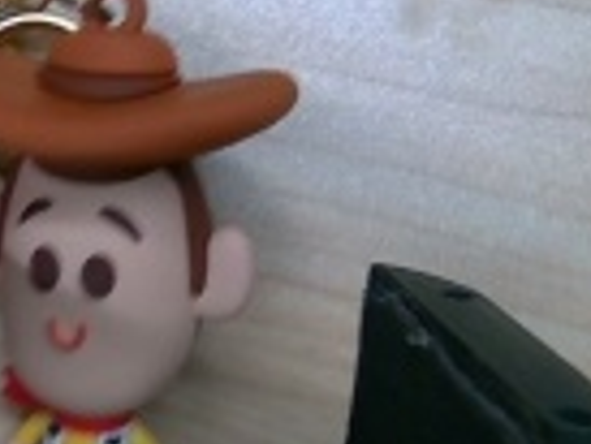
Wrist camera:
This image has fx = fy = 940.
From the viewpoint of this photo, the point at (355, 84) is 0.14 m away.
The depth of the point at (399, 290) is 0.10 m.
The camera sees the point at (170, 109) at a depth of 0.09 m.
